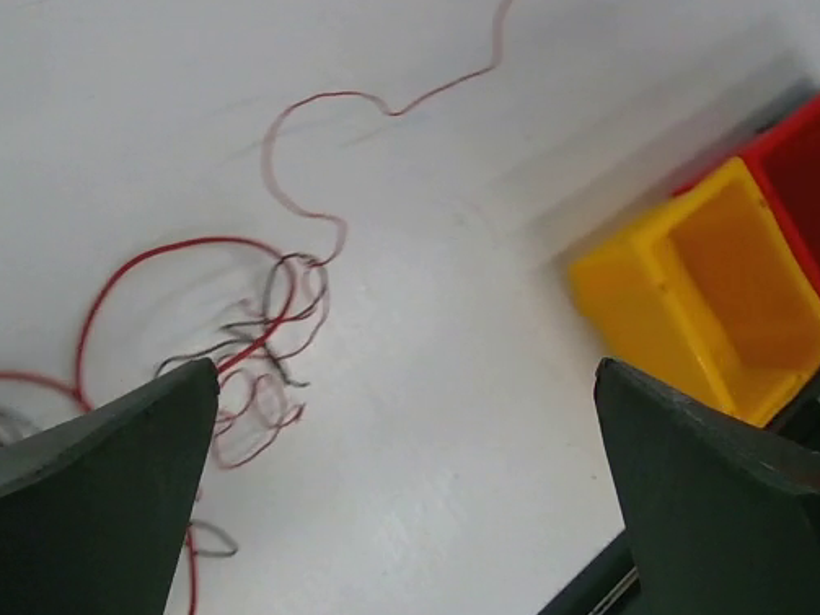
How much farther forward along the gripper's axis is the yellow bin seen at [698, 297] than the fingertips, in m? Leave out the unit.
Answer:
0.226
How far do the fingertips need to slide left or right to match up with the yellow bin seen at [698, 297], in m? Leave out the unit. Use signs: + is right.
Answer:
+0.218
